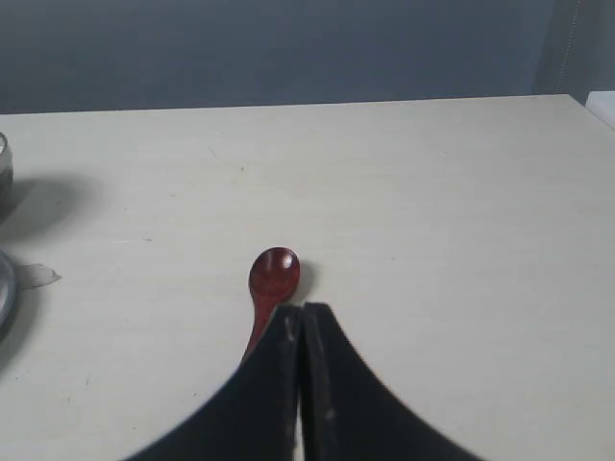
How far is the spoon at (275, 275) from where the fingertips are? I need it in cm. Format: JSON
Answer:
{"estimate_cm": 24.4}
